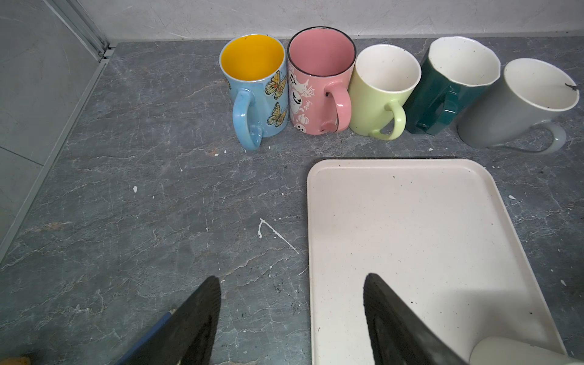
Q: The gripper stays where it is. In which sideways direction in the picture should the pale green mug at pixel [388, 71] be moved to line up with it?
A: left
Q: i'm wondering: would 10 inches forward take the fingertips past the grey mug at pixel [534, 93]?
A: yep
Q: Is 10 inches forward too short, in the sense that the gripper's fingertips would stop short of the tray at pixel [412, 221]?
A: nope
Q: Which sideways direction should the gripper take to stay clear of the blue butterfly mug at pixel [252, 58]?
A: right
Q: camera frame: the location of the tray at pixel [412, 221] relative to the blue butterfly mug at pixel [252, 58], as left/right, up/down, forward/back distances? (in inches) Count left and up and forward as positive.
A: -8.8, -8.5, -0.4
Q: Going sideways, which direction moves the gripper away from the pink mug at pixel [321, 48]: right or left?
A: left
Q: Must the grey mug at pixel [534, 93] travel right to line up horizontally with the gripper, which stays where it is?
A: nope
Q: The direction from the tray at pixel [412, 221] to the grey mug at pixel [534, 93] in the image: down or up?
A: up
